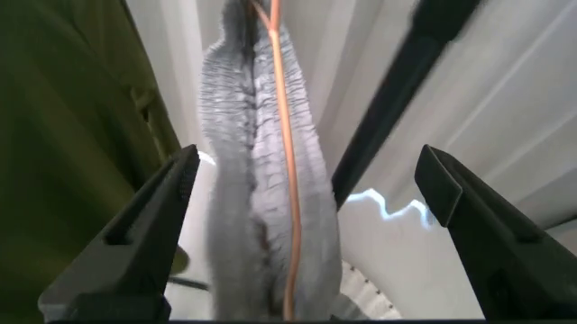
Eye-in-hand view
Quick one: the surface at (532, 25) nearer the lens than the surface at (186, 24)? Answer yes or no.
Yes
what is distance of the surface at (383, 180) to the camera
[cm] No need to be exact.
The surface at (383, 180) has a depth from the camera of 121 centimeters.
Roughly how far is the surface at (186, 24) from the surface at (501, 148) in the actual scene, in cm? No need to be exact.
As the crow flies, the surface at (186, 24) to the surface at (501, 148) is 102 centimeters.
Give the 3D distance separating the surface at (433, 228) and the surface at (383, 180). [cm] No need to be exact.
The surface at (383, 180) lies at a distance from the surface at (433, 228) of about 37 centimeters.
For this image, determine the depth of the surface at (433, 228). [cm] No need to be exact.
The surface at (433, 228) sits 133 centimeters from the camera.
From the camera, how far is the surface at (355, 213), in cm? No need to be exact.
The estimated depth of the surface at (355, 213) from the camera is 131 centimeters.
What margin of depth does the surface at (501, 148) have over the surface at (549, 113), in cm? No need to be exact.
The depth offset of the surface at (501, 148) relative to the surface at (549, 113) is 13 centimeters.
